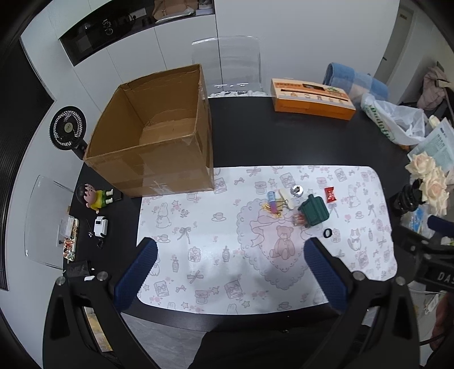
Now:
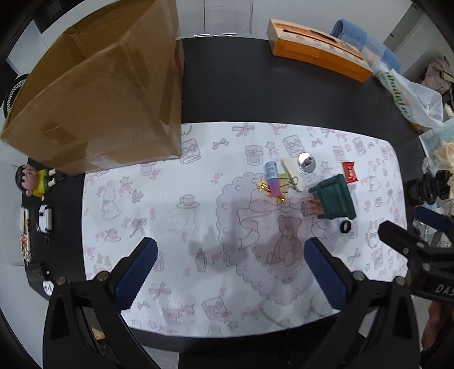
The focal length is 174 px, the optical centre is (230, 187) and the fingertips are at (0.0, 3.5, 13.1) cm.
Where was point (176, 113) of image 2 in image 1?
[211, 161]
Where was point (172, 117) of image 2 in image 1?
[210, 164]
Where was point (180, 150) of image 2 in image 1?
[214, 185]
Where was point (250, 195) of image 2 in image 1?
[258, 213]
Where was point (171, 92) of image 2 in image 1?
[209, 148]
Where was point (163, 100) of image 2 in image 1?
[207, 156]
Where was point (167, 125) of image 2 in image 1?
[208, 169]
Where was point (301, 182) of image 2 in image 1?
[291, 204]
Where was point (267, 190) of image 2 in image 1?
[269, 209]
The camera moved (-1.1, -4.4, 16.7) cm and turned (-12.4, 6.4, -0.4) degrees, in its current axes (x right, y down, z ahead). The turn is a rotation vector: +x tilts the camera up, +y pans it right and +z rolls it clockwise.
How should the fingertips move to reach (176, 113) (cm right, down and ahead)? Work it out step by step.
In image 1: (211, 161)
Lens distortion: too large to triangulate
Estimated depth ≈ 26.0 cm
Right of the camera ≈ -8.8 cm
Down from the camera ≈ -12.2 cm
From the fingertips = (right, down, depth) − fingertips = (-8.8, -12.2, 26.0) − (0.0, 3.5, 13.1) = (-8.8, -15.7, 12.9) cm
Between the fingers? no
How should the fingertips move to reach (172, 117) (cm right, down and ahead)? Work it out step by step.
In image 1: (210, 164)
Lens distortion: too large to triangulate
Estimated depth ≈ 23.2 cm
Right of the camera ≈ -8.5 cm
Down from the camera ≈ -10.2 cm
From the fingertips = (right, down, depth) − fingertips = (-8.5, -10.2, 23.2) − (0.0, 3.5, 13.1) = (-8.5, -13.7, 10.1) cm
Between the fingers? no
